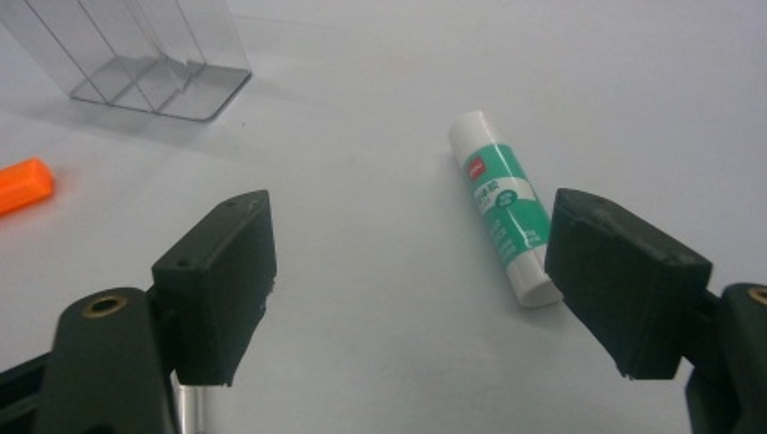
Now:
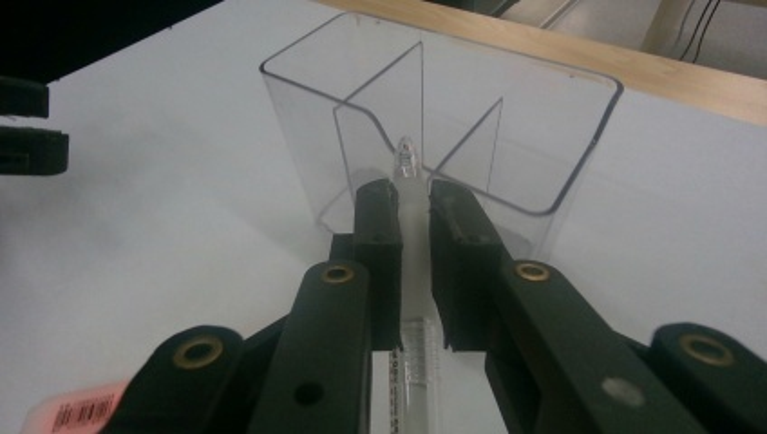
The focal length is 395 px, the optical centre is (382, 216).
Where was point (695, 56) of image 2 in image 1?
out of view
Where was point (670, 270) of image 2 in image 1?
[335, 65]
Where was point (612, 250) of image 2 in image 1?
[299, 63]
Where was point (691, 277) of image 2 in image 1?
[348, 65]
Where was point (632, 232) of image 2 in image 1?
[315, 51]
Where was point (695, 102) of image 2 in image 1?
out of view
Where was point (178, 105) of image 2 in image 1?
out of view
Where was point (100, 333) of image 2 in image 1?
out of view
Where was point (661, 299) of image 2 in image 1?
[325, 81]
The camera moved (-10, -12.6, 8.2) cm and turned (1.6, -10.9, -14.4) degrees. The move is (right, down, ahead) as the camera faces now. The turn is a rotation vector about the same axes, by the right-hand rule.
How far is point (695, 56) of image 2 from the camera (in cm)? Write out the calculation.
Same point in image 1: out of view, so can't triangulate
Depth ≈ 148.7 cm
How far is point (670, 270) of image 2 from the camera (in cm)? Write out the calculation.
Same point in image 1: (335, 65)
Lens distortion: small
With the camera's turn undone = (335, 65) rotated by (-1.6, 10.9, 14.4) degrees = (447, 79)
Shift in x = 447 - 670 = -223 px
Pixels from centre = 447 - 382 = 65 px
Depth = (focal length · move right - pixels from centre · move ahead) / shift = (395 · (-10) - 65 · 8.2) / (-223) = (-3950 - 533) / (-223) = -4483 / (-223) = 20.1 cm
